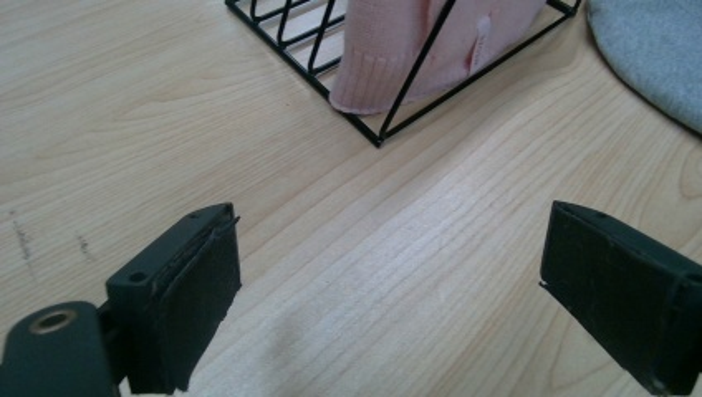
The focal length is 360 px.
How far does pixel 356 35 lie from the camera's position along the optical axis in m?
0.160

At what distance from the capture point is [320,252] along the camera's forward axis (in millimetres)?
162

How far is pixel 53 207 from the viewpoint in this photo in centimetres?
16.9

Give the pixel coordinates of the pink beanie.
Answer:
(389, 57)

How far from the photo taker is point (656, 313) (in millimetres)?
64

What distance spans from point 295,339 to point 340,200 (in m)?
0.066

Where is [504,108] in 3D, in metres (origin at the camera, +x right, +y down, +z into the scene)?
(0.089, -0.053, 0.210)

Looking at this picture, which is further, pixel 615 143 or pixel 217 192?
pixel 615 143

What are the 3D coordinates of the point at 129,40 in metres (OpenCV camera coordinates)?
(-0.142, -0.101, 0.228)

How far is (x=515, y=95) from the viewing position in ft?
0.705

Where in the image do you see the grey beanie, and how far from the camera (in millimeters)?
(654,50), 224 millimeters

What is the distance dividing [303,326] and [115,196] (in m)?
0.112

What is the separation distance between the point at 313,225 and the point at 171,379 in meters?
0.106

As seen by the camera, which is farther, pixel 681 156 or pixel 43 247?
pixel 681 156

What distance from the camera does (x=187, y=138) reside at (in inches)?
7.53

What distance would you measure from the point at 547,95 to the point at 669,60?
0.266 ft

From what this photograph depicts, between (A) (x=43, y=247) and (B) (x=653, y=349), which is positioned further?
(A) (x=43, y=247)

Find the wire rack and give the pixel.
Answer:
(389, 116)

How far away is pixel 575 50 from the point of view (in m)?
0.237

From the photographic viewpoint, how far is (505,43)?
222mm
